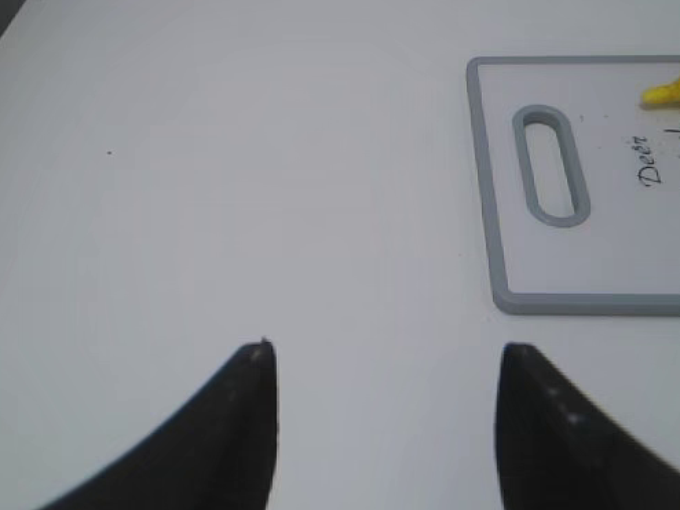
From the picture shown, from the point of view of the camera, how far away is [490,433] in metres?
0.346

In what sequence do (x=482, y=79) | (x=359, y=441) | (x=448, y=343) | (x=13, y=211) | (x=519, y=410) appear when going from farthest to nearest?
(x=482, y=79) → (x=13, y=211) → (x=448, y=343) → (x=359, y=441) → (x=519, y=410)

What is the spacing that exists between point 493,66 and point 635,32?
0.129 metres

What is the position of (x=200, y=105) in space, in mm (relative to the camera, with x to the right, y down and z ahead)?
(-104, -111, 504)

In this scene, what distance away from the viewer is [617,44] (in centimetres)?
52.3

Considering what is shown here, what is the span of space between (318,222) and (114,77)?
0.721 feet

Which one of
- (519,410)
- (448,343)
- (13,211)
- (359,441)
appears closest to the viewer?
(519,410)

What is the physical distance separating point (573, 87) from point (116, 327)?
354 mm

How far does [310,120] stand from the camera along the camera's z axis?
0.489 m

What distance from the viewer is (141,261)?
422mm

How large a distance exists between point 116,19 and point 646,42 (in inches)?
17.23

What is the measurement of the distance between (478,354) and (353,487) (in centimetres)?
9.7

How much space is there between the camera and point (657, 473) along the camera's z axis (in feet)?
0.260

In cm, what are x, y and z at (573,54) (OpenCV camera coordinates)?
(18.4, -15.8, 51.8)

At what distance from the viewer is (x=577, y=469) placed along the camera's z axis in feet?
0.268

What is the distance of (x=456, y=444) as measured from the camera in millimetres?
344

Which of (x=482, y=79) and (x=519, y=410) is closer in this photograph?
(x=519, y=410)

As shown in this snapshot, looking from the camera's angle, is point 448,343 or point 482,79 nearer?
point 448,343

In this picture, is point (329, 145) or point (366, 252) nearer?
point (366, 252)

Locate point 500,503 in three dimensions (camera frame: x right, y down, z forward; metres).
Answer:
(0.076, 0.117, 0.326)

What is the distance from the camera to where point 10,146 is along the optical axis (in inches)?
19.20

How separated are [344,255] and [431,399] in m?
0.105

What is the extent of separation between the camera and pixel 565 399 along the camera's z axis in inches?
3.81
